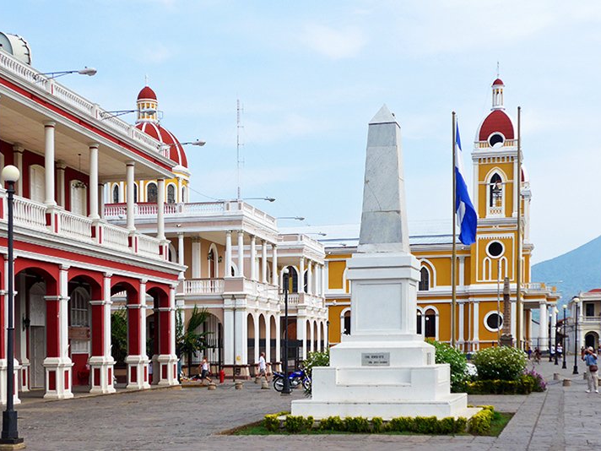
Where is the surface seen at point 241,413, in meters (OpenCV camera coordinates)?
(-1.41, 4.52, 23.16)

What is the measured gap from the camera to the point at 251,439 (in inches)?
629

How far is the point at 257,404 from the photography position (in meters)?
27.0

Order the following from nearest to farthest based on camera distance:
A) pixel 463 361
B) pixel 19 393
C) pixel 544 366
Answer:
pixel 463 361 → pixel 19 393 → pixel 544 366

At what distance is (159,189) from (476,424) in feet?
81.4

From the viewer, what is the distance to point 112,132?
1312 inches

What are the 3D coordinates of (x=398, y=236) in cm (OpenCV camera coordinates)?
(189, 22, 1845)

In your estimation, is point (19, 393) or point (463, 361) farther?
point (19, 393)

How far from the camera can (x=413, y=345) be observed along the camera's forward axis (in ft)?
57.7

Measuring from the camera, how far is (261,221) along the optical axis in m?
53.7

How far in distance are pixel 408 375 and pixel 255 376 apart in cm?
3343

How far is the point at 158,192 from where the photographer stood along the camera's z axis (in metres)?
38.8

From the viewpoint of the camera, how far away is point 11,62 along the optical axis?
26.6 metres

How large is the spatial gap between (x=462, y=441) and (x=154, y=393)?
64.2 feet

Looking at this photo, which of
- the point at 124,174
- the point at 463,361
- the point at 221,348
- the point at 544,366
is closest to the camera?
the point at 463,361

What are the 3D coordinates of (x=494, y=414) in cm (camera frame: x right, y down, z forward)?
(387, 377, 1923)

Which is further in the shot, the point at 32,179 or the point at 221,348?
the point at 221,348

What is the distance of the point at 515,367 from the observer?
30619mm

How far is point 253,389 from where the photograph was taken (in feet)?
120

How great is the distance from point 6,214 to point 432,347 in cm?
1271

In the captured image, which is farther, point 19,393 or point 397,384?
point 19,393

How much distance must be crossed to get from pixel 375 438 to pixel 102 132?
785 inches

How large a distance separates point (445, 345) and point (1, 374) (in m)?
11.7
